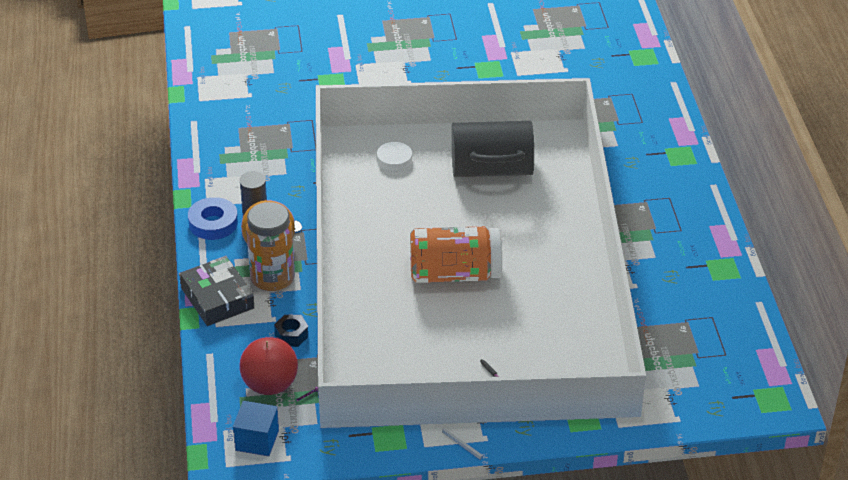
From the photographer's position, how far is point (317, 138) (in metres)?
2.582

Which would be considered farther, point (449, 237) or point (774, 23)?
point (774, 23)

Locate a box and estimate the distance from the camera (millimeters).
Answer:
[216, 290], 2418 millimeters

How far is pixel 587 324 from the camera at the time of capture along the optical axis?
241.0 centimetres

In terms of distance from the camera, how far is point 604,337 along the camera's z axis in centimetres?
239.2

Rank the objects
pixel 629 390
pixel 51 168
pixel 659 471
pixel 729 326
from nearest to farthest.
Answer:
1. pixel 629 390
2. pixel 729 326
3. pixel 659 471
4. pixel 51 168

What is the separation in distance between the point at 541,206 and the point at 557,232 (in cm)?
5.8

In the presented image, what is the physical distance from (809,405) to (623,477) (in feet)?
2.502

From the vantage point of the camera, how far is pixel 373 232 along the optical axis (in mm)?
2543

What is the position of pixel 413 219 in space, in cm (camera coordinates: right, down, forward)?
(-1.5, -2.9, 256.3)

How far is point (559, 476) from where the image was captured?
3033 mm

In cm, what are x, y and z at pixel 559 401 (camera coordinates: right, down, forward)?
(16.7, 19.9, 226.7)

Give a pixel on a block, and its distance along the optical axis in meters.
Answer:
[256,428], 2.218 meters

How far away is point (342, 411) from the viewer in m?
2.260

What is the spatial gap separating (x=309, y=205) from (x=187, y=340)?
30.5cm

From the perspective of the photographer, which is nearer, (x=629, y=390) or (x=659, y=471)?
(x=629, y=390)

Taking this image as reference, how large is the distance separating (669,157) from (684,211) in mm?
119

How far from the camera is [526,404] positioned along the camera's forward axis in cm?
226.8

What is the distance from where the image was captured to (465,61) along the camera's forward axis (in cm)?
284.2
